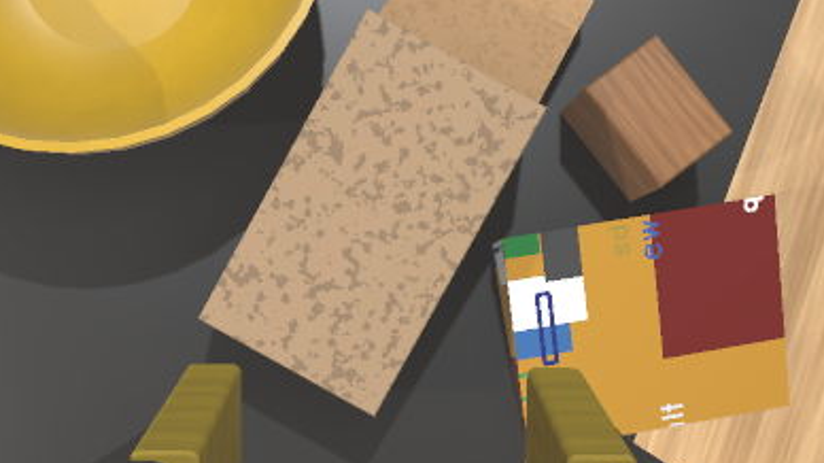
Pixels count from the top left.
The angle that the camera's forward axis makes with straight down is 8 deg.
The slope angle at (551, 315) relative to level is 18 deg.
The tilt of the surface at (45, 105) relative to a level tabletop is 50 deg.
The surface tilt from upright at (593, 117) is 1 deg.
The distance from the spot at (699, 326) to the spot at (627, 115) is 8.0 cm.
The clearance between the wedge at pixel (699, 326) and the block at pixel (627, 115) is 0.7 cm.
